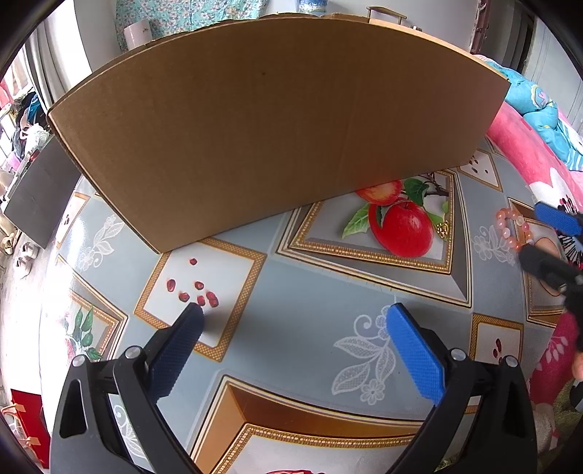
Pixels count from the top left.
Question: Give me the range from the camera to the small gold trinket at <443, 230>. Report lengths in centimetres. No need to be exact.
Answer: 14 cm

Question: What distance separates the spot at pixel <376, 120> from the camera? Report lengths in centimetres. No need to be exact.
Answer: 10 cm

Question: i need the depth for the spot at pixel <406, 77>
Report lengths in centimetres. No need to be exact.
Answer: 7 cm

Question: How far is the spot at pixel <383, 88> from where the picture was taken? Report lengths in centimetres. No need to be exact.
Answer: 8 cm

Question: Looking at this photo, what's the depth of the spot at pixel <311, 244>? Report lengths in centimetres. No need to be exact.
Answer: 13 cm

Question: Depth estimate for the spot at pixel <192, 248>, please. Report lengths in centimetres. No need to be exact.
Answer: 13 cm

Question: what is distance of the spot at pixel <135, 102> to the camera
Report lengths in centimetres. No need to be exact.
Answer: 5 cm

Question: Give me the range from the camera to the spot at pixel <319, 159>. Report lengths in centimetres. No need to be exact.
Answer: 11 cm

